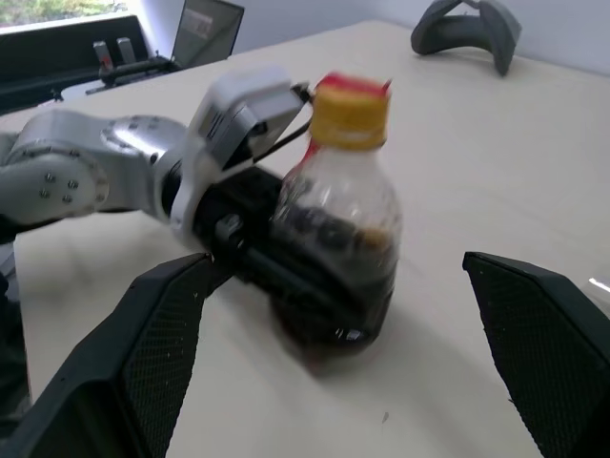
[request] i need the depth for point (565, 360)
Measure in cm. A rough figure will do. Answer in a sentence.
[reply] From the lens, point (565, 360) is about 6 cm away.
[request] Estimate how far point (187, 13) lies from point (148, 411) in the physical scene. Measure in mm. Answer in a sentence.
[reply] The estimated distance from point (187, 13) to point (148, 411) is 1119 mm.
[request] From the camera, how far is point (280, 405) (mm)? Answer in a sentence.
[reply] The camera sees point (280, 405) at a depth of 215 mm.
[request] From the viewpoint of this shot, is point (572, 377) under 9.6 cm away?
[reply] yes
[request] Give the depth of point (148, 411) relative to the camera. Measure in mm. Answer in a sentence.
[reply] From the lens, point (148, 411) is about 63 mm away.
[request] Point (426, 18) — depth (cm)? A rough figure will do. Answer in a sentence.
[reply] From the viewpoint of this photo, point (426, 18) is 62 cm away.
